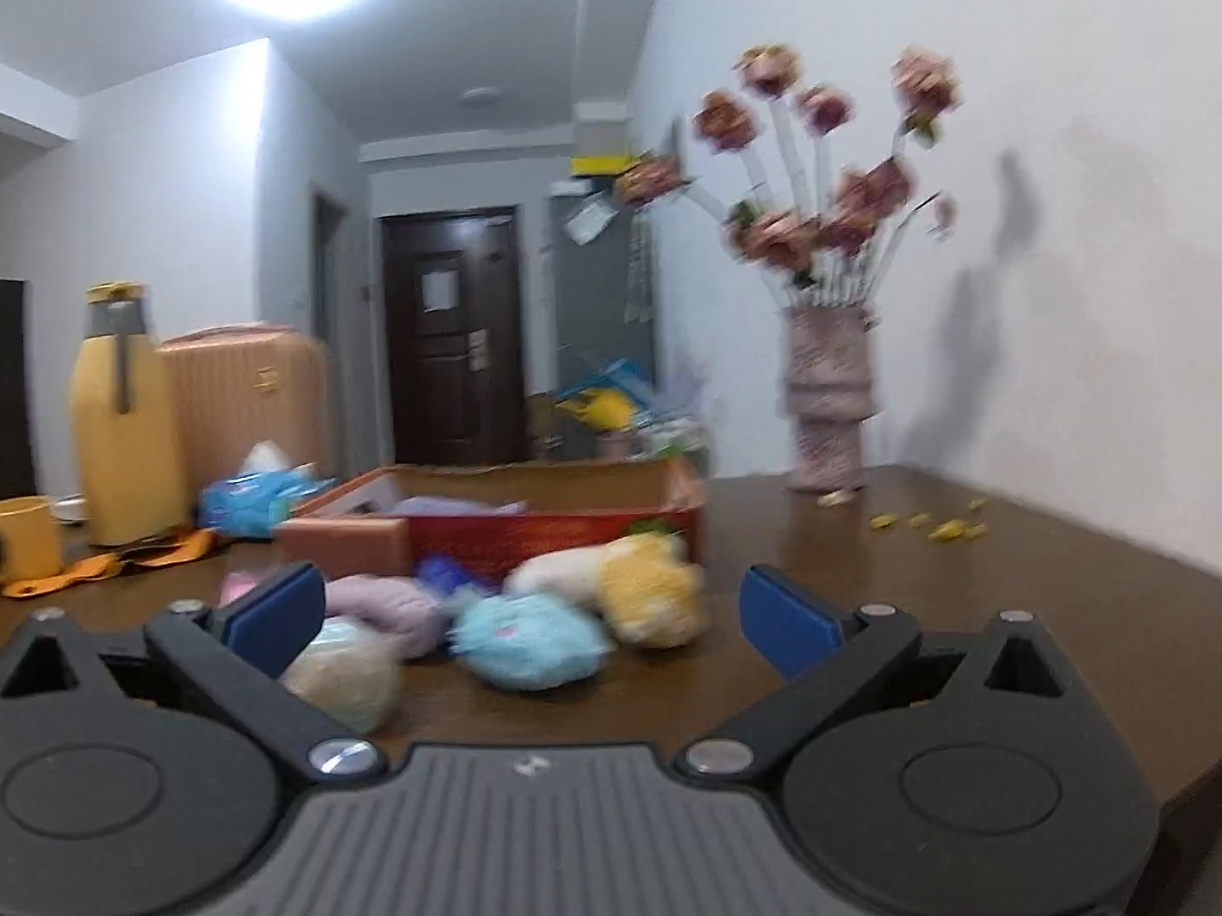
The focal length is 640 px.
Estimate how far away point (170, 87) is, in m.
2.839
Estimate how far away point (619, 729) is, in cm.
30.3
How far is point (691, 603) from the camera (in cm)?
38.3
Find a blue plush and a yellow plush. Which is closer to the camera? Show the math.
Blue plush: at (530, 641), depth ≈ 34.8 cm
Yellow plush: at (650, 591), depth ≈ 38.5 cm
Compare the depths: 34.8 < 38.5
Closer: blue plush
